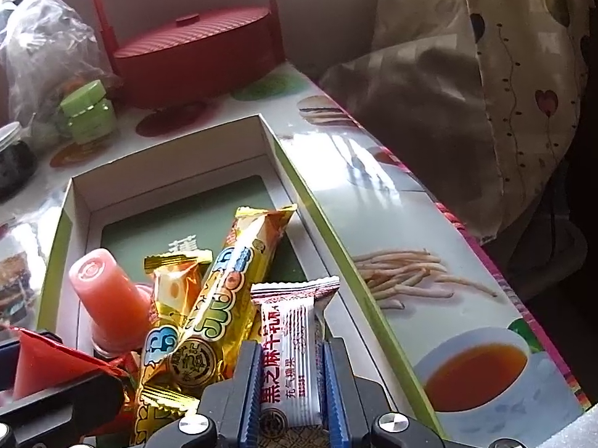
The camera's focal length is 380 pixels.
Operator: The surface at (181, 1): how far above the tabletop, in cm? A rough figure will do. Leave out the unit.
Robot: 11
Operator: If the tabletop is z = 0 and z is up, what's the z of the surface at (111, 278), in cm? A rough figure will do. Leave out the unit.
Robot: 4
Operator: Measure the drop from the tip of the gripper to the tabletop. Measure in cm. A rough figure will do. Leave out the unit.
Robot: 3
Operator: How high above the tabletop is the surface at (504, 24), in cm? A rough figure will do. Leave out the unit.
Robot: 4
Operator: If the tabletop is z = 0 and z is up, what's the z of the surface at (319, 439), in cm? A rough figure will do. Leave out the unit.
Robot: 3
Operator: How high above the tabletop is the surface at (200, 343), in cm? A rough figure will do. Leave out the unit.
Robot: 3
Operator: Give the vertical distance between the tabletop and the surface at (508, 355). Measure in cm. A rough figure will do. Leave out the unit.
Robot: 0
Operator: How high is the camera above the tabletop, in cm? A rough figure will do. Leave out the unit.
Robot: 15
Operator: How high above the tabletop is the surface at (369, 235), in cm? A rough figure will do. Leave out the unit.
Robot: 0
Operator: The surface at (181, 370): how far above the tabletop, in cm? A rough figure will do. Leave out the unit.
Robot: 3
